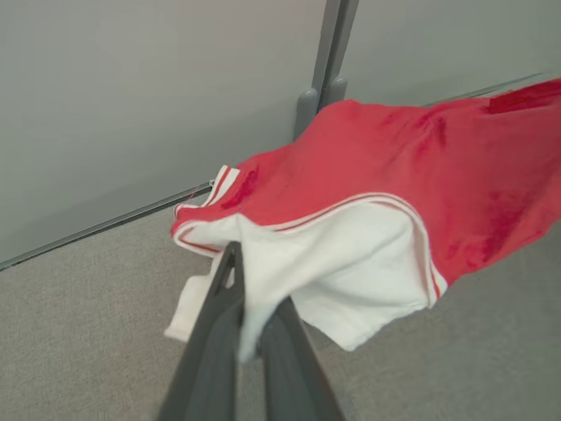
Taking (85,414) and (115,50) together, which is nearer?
(85,414)

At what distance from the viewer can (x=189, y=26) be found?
352 mm

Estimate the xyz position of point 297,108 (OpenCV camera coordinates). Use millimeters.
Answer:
(31, -193, 569)

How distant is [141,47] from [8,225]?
0.396 metres

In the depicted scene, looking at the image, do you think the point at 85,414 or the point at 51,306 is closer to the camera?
the point at 85,414

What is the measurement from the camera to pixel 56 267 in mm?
280

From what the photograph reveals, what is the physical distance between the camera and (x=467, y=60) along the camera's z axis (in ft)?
2.265

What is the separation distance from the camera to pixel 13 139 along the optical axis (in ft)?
1.172

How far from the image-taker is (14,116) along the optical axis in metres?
0.335

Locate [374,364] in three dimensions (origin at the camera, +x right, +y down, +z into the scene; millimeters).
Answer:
(73, 122, 242)

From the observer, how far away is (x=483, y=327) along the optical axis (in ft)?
0.866

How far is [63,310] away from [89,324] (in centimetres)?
3.2

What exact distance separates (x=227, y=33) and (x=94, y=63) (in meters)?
0.171

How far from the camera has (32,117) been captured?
13.63 inches

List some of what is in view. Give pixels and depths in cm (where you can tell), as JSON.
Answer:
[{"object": "grey post", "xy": [328, 50], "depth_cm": 49.7}, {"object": "garment", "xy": [413, 153]}]

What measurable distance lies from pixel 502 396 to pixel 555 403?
0.044 m

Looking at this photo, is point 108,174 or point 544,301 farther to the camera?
point 108,174

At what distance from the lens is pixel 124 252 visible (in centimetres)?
29.1
